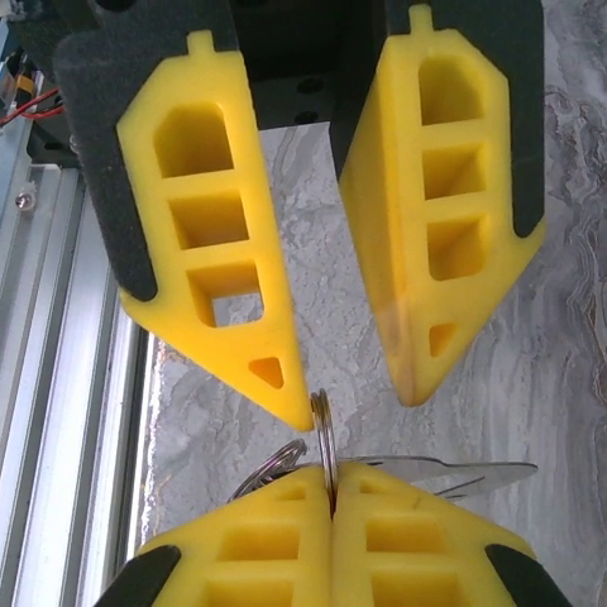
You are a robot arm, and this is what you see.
Relative to my fingers, the flat silver key at pixel (478, 476) is on my right.
Along the tool axis, the flat silver key at pixel (478, 476) sits beyond the tool tip by 12 centimetres.
